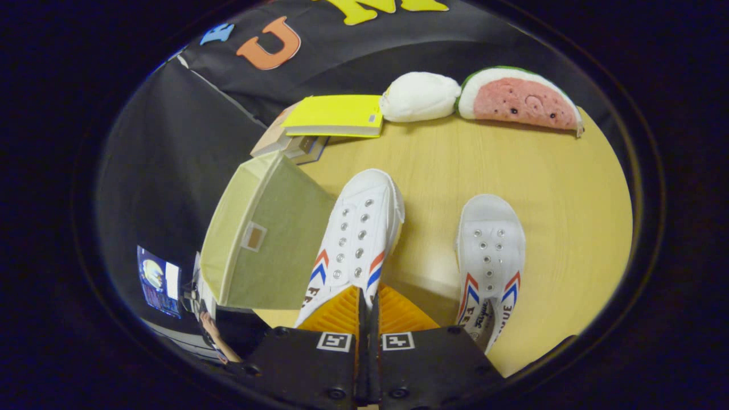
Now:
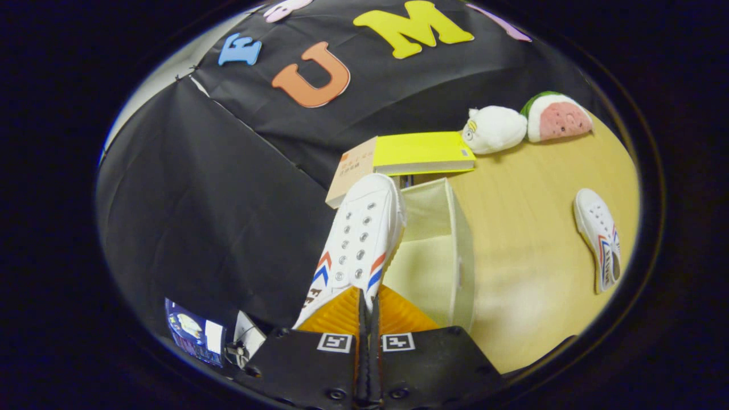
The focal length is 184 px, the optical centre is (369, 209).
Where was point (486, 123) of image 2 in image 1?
[400, 89]
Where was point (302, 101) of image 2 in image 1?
[258, 65]
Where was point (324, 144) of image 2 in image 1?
[275, 99]
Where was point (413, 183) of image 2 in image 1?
[321, 143]
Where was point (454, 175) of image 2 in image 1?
[358, 140]
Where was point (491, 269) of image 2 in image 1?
hidden
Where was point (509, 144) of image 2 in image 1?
[424, 115]
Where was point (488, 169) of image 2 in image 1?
[393, 138]
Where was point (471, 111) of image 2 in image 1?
[404, 76]
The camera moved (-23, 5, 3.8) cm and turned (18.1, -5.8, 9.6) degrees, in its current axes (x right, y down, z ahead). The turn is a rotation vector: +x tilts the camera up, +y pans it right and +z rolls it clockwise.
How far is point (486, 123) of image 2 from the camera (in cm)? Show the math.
In image 1: (400, 89)
Lens distortion: too large to triangulate
Depth: about 34.0 cm
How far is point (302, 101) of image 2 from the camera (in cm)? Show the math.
In image 1: (258, 65)
Lens distortion: too large to triangulate
Depth: about 57.8 cm
